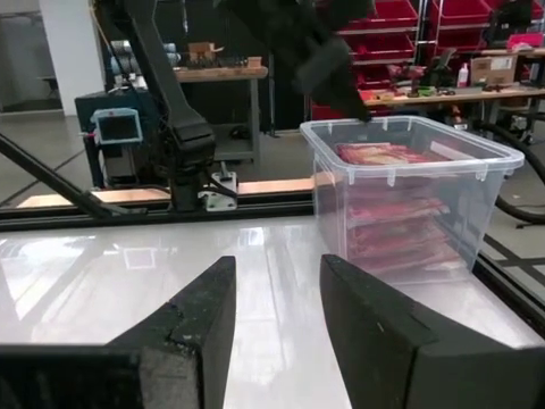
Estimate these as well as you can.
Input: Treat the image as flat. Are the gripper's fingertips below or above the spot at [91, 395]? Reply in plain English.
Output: The gripper's fingertips appear above the spot at [91, 395] in the image.
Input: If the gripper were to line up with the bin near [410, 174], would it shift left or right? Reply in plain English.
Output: Right.
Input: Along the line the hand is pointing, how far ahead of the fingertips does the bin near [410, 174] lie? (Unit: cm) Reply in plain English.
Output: Still 22.8cm.
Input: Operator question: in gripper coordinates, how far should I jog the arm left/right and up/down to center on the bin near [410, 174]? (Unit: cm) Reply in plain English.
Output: Move the gripper 14.4cm to the right and 3.5cm down.
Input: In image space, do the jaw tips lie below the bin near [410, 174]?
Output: Yes.
